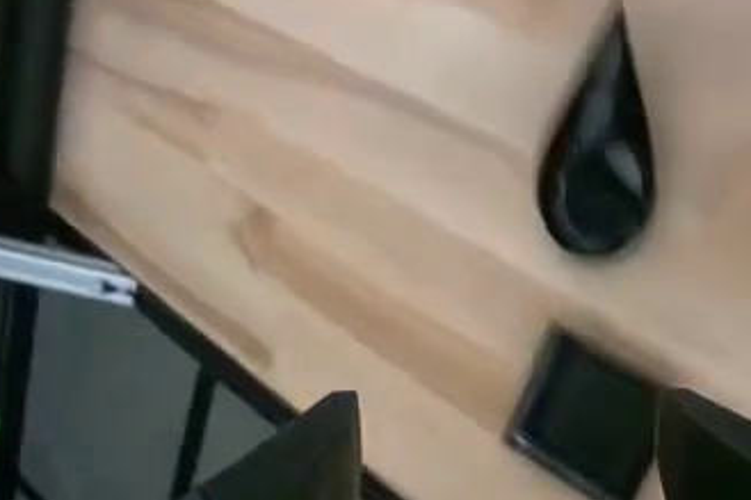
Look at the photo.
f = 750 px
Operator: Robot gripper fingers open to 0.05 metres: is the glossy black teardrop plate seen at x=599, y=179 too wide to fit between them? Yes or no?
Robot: No
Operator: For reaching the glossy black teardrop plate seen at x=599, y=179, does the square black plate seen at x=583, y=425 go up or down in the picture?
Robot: Up
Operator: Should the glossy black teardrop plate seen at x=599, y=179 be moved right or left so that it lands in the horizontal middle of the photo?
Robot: Left
